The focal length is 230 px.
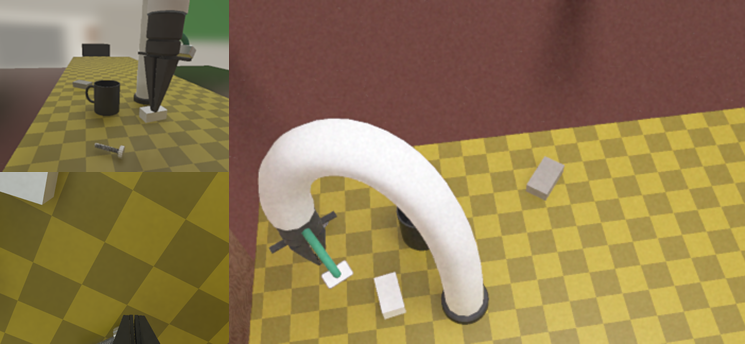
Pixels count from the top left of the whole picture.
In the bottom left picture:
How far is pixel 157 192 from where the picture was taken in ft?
0.62

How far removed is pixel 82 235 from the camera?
20.8 centimetres

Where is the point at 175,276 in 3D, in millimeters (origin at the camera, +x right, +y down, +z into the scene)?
(60, 18, 223)

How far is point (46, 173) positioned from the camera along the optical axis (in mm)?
157

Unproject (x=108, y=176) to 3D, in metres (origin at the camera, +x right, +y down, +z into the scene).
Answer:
(-0.005, -0.066, 0.185)

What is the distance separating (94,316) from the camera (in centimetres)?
24.9

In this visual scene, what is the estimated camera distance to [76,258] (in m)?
0.22

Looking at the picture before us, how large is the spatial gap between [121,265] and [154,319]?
0.244 feet

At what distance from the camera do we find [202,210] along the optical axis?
194mm

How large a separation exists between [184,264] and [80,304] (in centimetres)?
11.4

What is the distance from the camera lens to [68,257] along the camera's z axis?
0.22 meters

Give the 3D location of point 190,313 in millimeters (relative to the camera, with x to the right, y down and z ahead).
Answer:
(81, 59, 241)

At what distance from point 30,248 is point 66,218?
0.05 meters

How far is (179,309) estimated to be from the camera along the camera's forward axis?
240 millimetres

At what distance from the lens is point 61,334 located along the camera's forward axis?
0.26m
